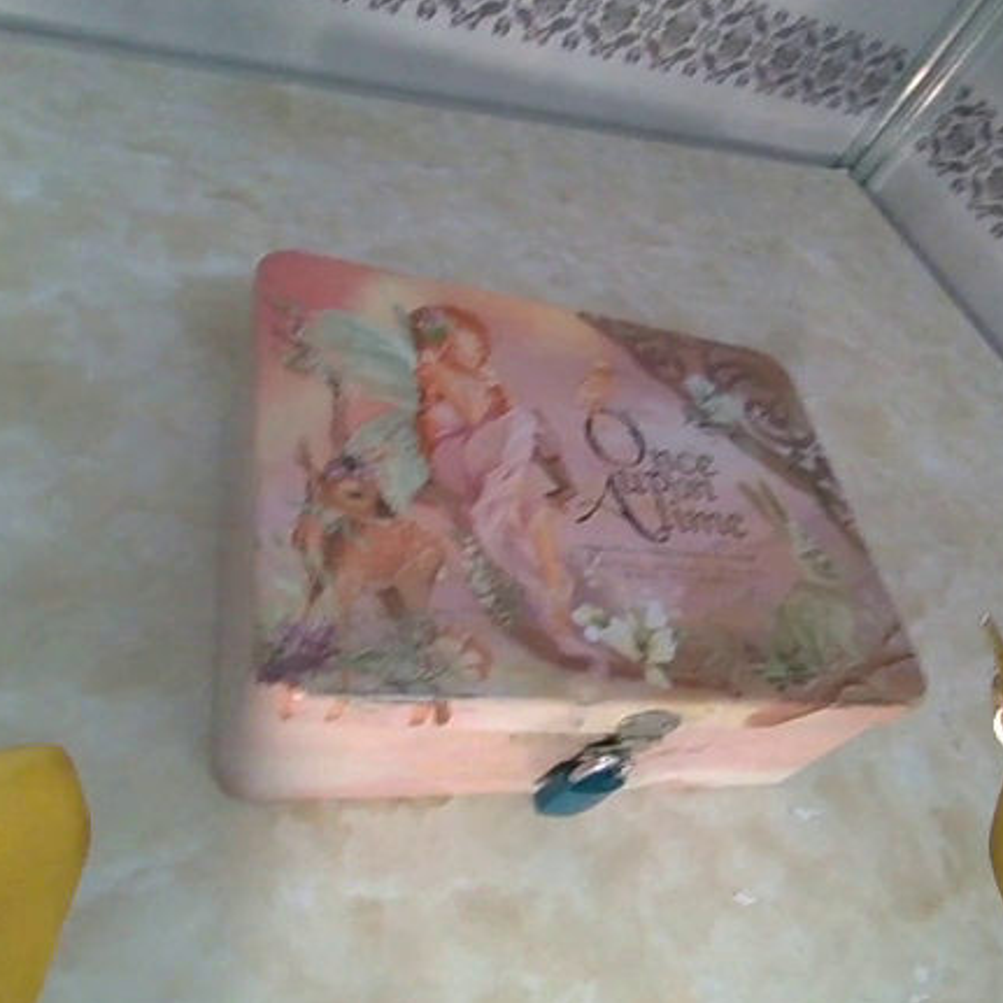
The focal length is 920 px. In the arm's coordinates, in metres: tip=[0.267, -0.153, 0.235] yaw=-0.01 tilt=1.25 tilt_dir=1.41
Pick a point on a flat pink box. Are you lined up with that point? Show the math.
Flat pink box: at (548, 506)
Where the gripper would land if it went straight down: below the picture
Error right in the picture ≈ 0.064 m
Error up in the picture ≈ 0.169 m
Picture right, in the arm's axes = (cos(yaw), sin(yaw)) = (cos(-0.01), sin(-0.01)) = (1.000, -0.010)
Picture up, in the arm's axes = (-sin(yaw), cos(yaw)) = (0.010, 1.000)
Move = error right × picture right + error up × picture up = 0.064 × (1.000, -0.010) + 0.169 × (0.010, 1.000) = (0.066, 0.168) m
New position = tip + move = (0.267, -0.153) + (0.066, 0.168) = (0.333, 0.015) m
Distance to move = √(0.066² + 0.168²) = 0.180 m
Lined up (within 0.02 m)? 0.180 ≥ 0.02, so no
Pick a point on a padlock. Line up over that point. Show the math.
Padlock: at (592, 766)
Where the gripper would land if it went straight down: below the picture
Error right in the picture ≈ 0.101 m
Error up in the picture ≈ 0.100 m
Picture right, in the arm's axes = (cos(yaw), sin(yaw)) = (cos(-0.01), sin(-0.01)) = (1.000, -0.010)
Picture up, in the arm's axes = (-sin(yaw), cos(yaw)) = (0.010, 1.000)
Move = error right × picture right + error up × picture up = 0.101 × (1.000, -0.010) + 0.100 × (0.010, 1.000) = (0.102, 0.099) m
New position = tip + move = (0.267, -0.153) + (0.102, 0.099) = (0.369, -0.054) m
Distance to move = √(0.102² + 0.099²) = 0.142 m
Already lined up (within 0.02 m)? 0.142 ≥ 0.02, so no
